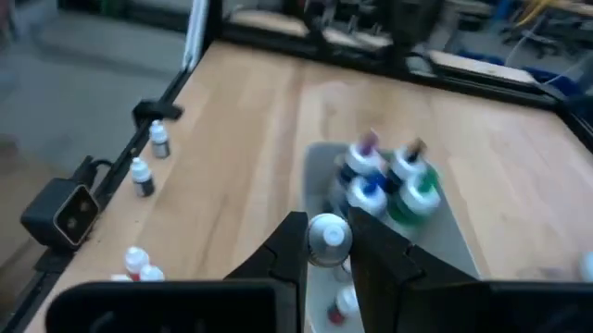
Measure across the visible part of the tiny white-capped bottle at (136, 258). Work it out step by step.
Physical span ≈ 2.1 cm
Endpoints: (128, 273), (142, 249)
Apparent span = √((142 − 128)² + (273 − 249)²) = 28 px
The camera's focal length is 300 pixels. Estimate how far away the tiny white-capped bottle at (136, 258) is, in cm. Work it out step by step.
Distance = focal length × physical span / apparent span = 300 × 2.1 / 28 = 22.5 cm
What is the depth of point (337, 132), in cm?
45.0
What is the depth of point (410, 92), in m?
0.566
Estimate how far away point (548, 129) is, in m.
0.568
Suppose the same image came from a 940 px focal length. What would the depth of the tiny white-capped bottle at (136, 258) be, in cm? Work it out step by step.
Distance = focal length × physical span / apparent span = 940 × 2.1 / 28 = 70.5 cm
